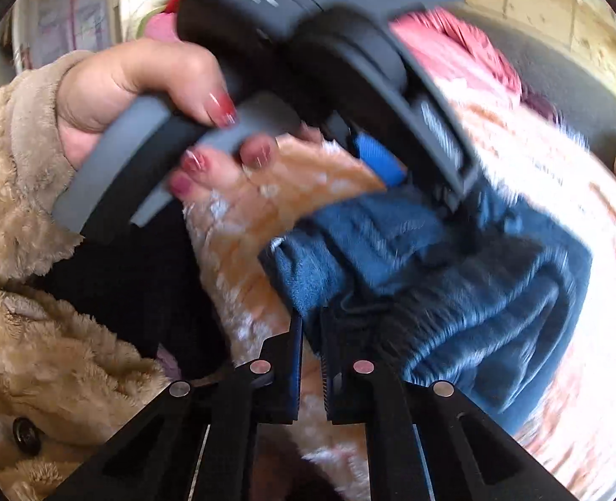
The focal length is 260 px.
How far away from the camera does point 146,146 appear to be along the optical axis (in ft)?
0.245

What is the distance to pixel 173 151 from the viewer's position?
0.262 feet

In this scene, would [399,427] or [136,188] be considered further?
[136,188]

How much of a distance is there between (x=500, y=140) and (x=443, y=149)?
0.419 meters

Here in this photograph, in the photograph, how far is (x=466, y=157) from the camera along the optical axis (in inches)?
2.98

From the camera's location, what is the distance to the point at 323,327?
0.327 feet

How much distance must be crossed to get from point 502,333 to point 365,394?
3.17 inches

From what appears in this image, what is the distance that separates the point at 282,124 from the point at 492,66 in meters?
1.069

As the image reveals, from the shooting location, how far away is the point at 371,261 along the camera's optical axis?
115mm

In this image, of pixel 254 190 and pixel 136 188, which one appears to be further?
pixel 254 190

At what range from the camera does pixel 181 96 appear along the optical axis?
64 millimetres

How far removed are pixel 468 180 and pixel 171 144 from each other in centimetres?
11.0

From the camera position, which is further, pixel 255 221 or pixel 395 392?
pixel 255 221

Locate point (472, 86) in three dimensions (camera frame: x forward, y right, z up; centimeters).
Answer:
(59.9, 54.0, 54.3)

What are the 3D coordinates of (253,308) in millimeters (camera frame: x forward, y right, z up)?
(178, -39, -41)

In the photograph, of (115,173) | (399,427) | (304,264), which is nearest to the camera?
(399,427)

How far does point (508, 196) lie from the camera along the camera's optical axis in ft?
0.516

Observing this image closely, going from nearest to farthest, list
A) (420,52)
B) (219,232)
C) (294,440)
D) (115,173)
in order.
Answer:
(115,173)
(294,440)
(219,232)
(420,52)

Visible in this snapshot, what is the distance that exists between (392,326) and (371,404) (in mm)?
48

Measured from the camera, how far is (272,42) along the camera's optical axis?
0.052 meters

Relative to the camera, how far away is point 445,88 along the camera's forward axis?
538 mm

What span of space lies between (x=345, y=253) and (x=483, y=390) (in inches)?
4.16

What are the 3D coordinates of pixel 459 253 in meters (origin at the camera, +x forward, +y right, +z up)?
(0.125, 0.083, -0.002)
